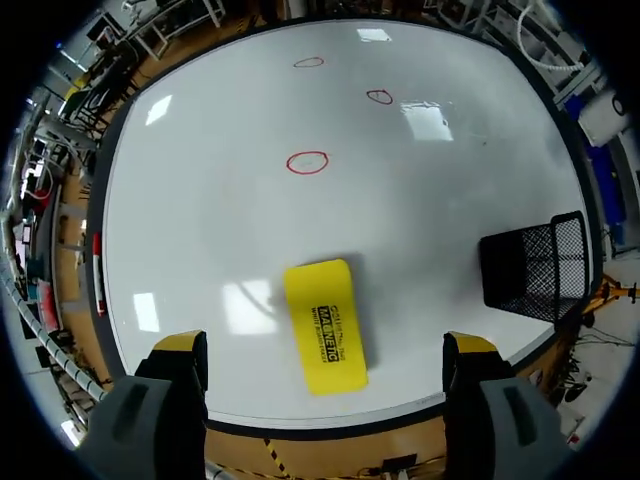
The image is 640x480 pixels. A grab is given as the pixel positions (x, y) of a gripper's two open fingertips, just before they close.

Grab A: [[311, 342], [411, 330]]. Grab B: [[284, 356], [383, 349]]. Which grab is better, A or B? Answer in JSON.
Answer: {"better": "B", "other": "finger_hits_object"}

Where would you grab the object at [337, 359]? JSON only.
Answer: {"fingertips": [[287, 333], [370, 319]]}

